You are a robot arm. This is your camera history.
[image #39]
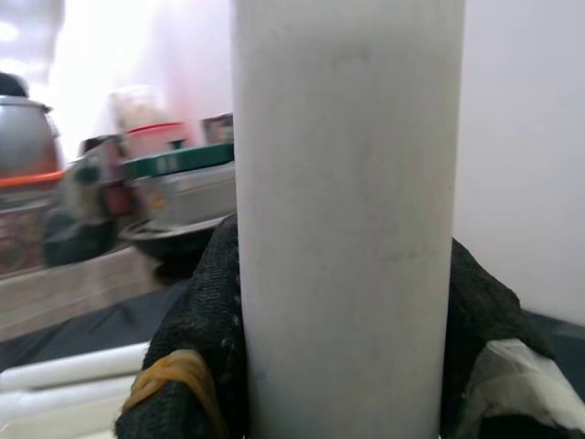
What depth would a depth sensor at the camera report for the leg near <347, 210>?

about 0.053 m

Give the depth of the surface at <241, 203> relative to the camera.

about 0.060 m

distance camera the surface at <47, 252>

about 1.009 m

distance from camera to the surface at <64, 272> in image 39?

about 1.017 m

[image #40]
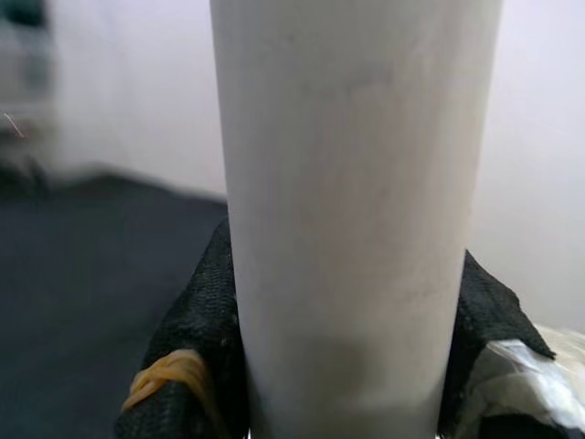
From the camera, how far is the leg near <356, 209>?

about 0.056 m

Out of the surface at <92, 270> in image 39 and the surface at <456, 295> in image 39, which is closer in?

the surface at <456, 295> in image 39

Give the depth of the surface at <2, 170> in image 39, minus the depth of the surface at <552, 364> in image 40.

0.945 m

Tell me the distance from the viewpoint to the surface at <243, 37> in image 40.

about 0.054 m

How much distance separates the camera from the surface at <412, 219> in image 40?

about 0.057 m

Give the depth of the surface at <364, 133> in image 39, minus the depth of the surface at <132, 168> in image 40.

-0.735 m

